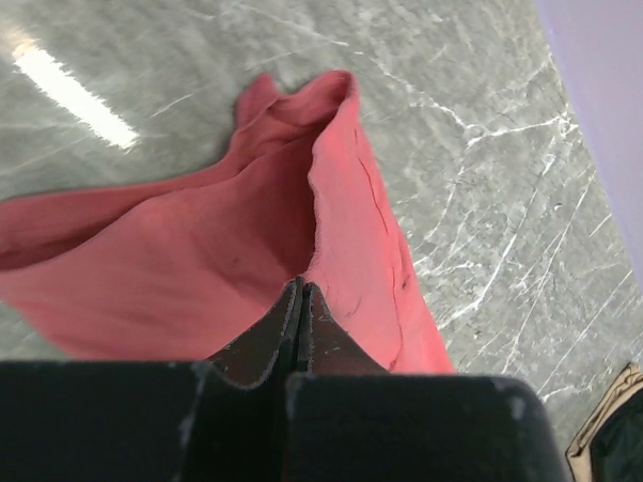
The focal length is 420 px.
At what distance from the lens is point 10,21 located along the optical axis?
215 mm

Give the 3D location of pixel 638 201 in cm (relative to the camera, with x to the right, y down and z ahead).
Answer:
(43.3, -5.4, 56.5)

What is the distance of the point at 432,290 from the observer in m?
0.431

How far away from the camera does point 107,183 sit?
25.4cm

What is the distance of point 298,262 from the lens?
320mm

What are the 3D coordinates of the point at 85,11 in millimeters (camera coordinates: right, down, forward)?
(-131, -128, 231)

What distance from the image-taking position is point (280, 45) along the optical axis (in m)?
0.295

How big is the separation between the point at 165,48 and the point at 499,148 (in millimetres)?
343

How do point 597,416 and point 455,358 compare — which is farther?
point 597,416

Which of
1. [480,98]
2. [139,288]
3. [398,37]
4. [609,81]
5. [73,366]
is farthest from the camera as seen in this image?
[609,81]

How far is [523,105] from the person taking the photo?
45.3 centimetres

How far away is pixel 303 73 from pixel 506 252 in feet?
1.063

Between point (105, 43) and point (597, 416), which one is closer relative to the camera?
point (105, 43)

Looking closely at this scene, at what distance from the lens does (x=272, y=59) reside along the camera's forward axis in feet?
0.964

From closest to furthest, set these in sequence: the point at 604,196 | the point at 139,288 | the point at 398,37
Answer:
the point at 139,288
the point at 398,37
the point at 604,196

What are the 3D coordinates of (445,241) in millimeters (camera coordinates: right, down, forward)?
(127, 0, 428)

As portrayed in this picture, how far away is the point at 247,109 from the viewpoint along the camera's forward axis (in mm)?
286

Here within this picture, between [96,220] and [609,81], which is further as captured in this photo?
[609,81]

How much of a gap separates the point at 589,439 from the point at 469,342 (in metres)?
0.400

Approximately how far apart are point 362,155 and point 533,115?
25.2 centimetres

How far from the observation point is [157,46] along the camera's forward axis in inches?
9.97

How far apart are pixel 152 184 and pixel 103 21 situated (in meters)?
0.095

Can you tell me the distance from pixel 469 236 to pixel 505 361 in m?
0.201
